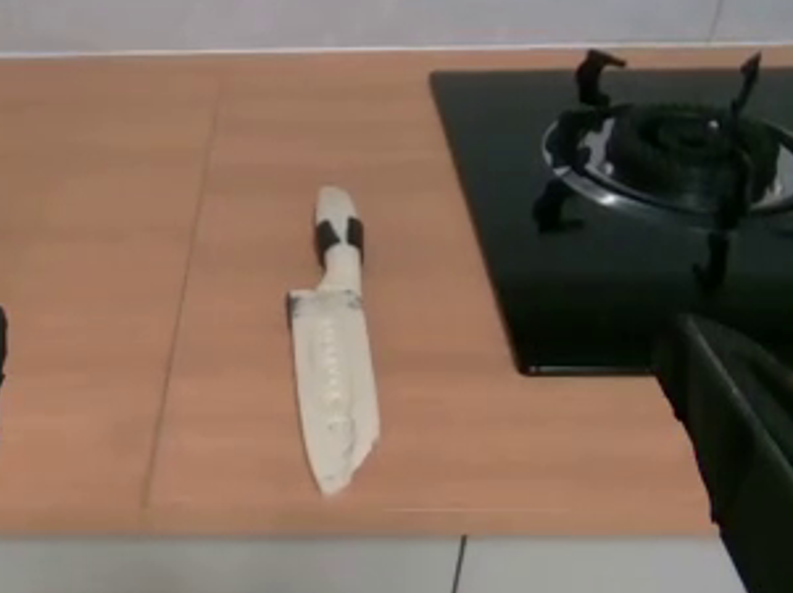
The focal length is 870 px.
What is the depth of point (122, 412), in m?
0.434
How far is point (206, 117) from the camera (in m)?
0.717
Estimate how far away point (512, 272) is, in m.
0.524
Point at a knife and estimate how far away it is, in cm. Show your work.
Location: (325, 312)
Edge pixels: (293, 344), (367, 337)
Span in the image = sqrt((367 - 293)^2 + (344 - 337)^2) = 74 px
Real span ≈ 3.9 cm
Depth = focal length * real span / span in the image = 870 * 3.9 / 74 = 45.9 cm
